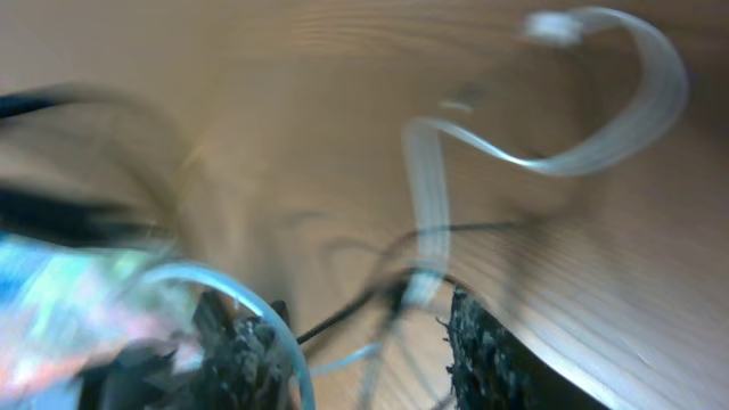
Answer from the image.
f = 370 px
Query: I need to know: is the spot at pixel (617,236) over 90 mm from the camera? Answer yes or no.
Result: yes
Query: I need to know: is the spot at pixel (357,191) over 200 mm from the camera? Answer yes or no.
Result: yes
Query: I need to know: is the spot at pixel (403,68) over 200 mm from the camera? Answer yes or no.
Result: yes
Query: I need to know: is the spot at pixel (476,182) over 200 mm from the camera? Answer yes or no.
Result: yes
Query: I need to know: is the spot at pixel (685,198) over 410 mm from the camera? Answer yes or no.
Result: no
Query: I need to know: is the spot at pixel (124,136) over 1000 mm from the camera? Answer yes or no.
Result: no
